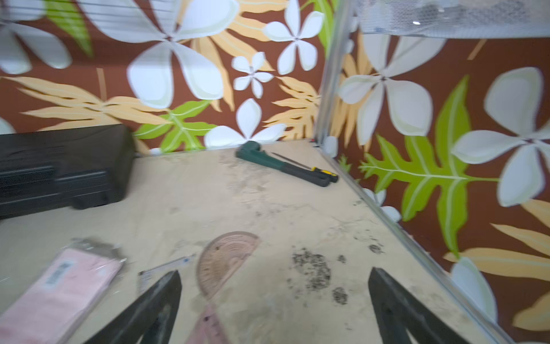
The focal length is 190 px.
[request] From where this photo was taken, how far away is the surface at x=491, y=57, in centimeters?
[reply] Approximately 23.5 centimeters.
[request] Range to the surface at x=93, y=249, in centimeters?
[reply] About 25.4 centimeters.
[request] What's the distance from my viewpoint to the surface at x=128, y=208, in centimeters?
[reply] It's 32.4 centimeters away.
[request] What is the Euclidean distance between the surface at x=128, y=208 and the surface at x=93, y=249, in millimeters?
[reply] Approximately 80 millimeters.
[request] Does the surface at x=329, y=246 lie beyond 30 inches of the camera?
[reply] No.
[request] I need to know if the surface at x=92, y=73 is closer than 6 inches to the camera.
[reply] No.
